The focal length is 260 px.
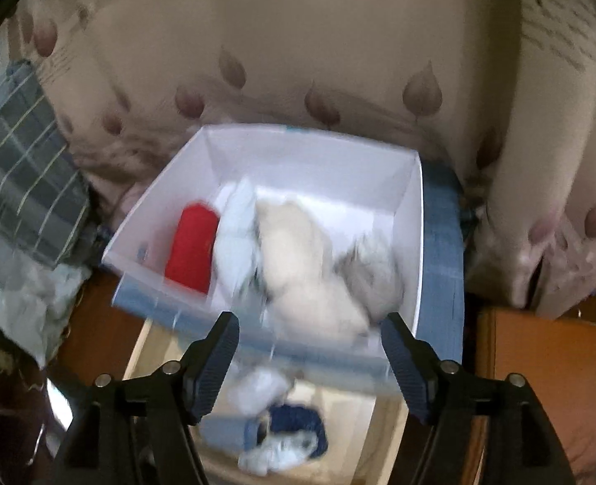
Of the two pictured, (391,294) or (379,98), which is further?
(379,98)

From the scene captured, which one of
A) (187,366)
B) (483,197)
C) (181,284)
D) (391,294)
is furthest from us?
(483,197)

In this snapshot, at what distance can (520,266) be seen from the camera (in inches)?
11.06

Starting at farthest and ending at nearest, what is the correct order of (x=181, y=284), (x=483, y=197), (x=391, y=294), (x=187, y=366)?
(x=483, y=197)
(x=181, y=284)
(x=391, y=294)
(x=187, y=366)

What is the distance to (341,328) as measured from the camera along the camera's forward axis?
205 mm

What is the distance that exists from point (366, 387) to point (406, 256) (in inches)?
5.61

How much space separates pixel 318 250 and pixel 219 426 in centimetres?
28.2

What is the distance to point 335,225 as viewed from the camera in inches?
13.64

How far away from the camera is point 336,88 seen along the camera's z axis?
30.6 cm

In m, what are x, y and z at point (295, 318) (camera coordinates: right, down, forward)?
(-0.002, 0.065, 0.215)

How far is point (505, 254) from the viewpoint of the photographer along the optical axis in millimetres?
286

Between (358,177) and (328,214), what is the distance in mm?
69

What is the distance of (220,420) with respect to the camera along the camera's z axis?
28.4cm

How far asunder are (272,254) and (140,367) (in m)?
0.308

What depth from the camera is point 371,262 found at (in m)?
0.239

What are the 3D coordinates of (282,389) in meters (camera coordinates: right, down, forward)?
(-0.024, 0.209, 0.322)

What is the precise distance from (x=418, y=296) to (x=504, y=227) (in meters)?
0.216

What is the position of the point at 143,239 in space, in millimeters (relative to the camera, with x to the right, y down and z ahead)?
(-181, -5, 261)

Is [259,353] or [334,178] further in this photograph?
[334,178]

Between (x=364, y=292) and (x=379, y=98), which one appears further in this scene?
(x=379, y=98)

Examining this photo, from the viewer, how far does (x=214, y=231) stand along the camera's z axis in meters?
0.307

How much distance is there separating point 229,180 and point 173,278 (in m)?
0.189

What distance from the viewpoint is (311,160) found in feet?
1.056
